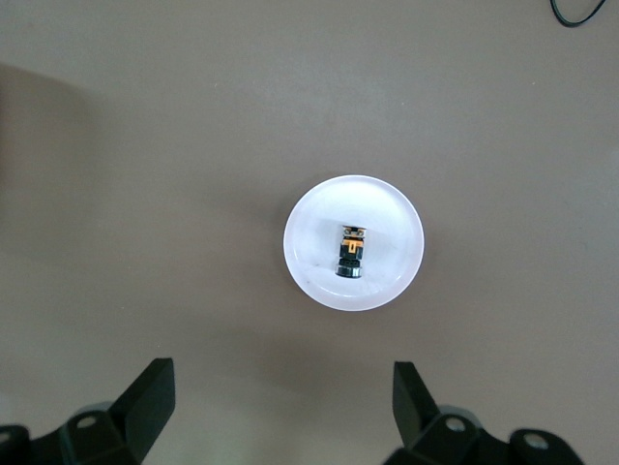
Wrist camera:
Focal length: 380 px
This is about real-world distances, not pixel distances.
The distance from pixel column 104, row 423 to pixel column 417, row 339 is 48.6 cm.
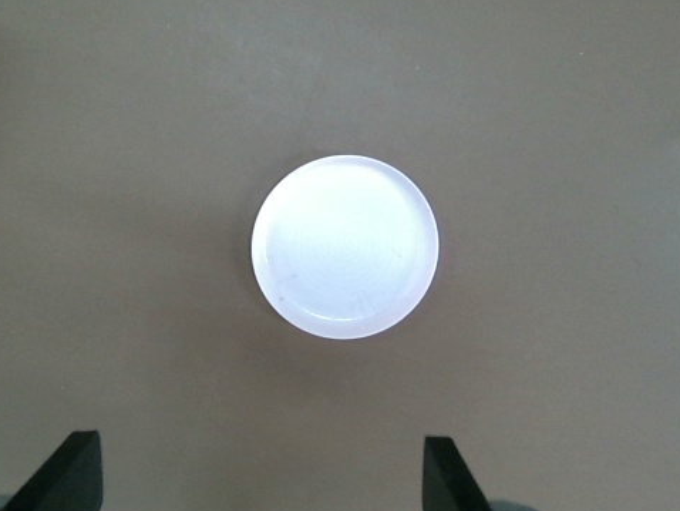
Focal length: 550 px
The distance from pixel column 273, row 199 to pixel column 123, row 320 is 20.3 cm.
